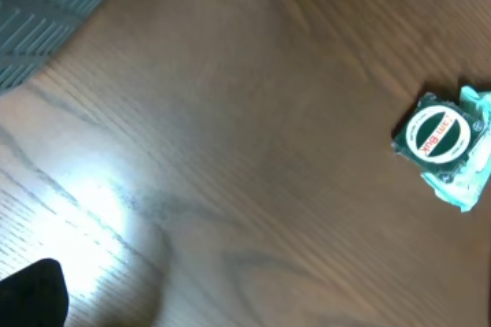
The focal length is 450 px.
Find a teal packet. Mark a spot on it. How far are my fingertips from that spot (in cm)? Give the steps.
Where the fingertips would meet: pixel (272, 286), depth ≈ 9.5 cm
Teal packet: pixel (487, 110), depth ≈ 42.2 cm
Ahead = object depth - fingertip depth = 42.2 - 9.5 = 32.7 cm
Right of the fingertips ≈ 20.2 cm
Down from the fingertips ≈ -5.2 cm
Total distance = √(ahead² + right² + down²) = √(32.7² + 20.2² + (-5.2)²) = 38.8 cm
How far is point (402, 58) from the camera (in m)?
0.434
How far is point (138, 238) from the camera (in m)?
0.401
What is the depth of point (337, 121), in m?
0.427
